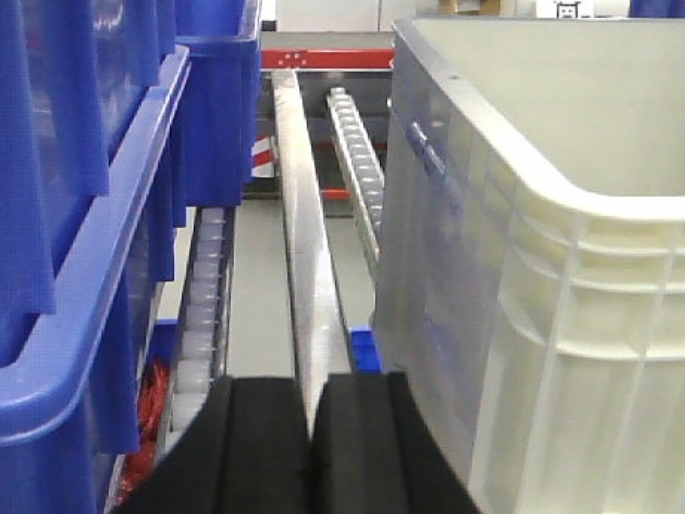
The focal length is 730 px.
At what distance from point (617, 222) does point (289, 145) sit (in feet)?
2.20

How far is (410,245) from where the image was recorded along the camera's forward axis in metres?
0.41

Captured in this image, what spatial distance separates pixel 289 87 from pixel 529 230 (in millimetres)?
843

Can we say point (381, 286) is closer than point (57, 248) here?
No

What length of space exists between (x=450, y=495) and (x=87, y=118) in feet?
0.87

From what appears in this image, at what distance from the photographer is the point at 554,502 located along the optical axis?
0.916ft

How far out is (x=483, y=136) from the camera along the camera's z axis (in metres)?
0.27

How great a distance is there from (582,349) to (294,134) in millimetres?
686

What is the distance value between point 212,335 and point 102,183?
0.25m

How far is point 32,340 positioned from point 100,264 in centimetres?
5.3

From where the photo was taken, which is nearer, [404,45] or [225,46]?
[404,45]

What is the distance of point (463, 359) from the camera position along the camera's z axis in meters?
0.32

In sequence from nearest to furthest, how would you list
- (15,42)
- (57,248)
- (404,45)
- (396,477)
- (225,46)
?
1. (396,477)
2. (15,42)
3. (57,248)
4. (404,45)
5. (225,46)

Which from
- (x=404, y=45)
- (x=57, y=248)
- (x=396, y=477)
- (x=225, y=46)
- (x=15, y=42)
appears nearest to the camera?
(x=396, y=477)

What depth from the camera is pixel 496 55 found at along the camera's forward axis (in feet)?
1.51

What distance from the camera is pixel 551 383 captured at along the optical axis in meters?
0.25

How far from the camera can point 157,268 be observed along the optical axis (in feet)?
1.81

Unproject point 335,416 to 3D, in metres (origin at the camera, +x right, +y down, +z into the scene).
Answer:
(-0.001, 0.022, 0.101)

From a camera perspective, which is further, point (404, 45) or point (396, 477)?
point (404, 45)

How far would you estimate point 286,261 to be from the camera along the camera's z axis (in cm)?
59.9

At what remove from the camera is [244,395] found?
108 mm

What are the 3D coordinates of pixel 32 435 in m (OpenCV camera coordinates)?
(-0.094, 0.054, 0.220)

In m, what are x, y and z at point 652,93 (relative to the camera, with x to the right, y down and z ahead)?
(0.202, -0.107, 0.490)
